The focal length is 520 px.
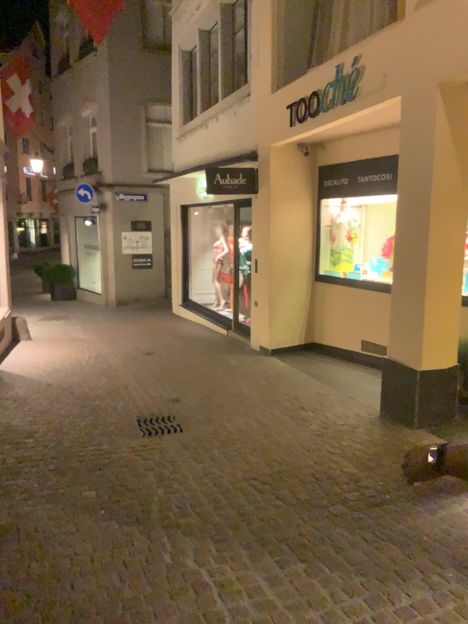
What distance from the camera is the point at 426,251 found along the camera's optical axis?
4.05 m

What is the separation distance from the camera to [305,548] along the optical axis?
269cm

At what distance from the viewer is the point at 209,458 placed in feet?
12.6

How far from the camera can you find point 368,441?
4.07 m

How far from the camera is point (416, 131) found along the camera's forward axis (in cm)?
409

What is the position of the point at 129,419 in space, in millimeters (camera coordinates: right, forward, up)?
(-939, 4734, -1032)

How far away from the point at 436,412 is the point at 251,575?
2.46 meters

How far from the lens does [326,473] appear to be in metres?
3.54

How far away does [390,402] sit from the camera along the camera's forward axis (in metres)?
4.52

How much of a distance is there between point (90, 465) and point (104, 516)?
0.78 meters

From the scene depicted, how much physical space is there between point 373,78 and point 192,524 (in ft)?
12.6

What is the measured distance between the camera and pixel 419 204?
13.5 ft

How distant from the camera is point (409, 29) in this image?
4117 mm

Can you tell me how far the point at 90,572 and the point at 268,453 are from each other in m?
1.72

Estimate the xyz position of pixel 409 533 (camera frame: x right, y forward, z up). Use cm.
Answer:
(94, 278, -121)

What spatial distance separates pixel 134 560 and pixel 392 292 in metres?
3.00

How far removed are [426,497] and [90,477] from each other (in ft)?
7.08

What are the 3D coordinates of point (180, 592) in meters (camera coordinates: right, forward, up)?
(-0.24, 2.36, -1.29)
